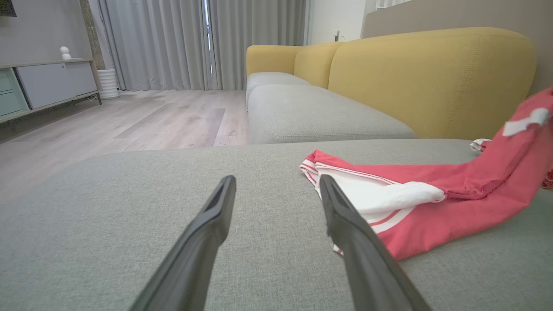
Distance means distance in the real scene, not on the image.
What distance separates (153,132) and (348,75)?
4.803 ft

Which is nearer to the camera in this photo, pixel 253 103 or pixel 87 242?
pixel 87 242

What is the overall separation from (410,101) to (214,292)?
92.5 centimetres

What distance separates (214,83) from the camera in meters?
3.465

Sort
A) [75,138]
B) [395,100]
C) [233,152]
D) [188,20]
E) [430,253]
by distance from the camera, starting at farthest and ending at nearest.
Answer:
[188,20] > [75,138] > [395,100] > [233,152] > [430,253]

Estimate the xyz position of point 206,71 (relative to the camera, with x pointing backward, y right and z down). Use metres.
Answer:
(-3.373, -1.128, -1.510)

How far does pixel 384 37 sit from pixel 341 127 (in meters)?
0.722

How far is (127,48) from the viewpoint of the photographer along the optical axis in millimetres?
3088

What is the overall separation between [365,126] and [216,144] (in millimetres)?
1011

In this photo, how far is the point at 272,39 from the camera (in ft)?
10.788

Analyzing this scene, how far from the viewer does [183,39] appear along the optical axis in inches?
123.62

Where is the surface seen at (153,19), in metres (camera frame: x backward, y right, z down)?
(-2.975, -1.787, -2.121)

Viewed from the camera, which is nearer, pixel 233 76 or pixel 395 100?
pixel 395 100

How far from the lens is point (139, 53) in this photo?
3138 millimetres

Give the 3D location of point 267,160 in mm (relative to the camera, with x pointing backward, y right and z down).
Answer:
(-380, -16, -8)

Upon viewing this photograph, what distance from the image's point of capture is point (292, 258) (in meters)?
0.202

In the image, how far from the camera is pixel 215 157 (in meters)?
0.390

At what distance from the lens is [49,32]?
2023 mm

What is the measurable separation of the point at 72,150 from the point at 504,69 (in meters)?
2.097

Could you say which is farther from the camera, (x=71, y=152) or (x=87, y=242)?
(x=71, y=152)

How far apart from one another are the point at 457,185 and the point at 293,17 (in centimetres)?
369.3

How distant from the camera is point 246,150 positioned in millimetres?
430

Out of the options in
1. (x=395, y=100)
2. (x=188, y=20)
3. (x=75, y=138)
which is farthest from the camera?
(x=188, y=20)
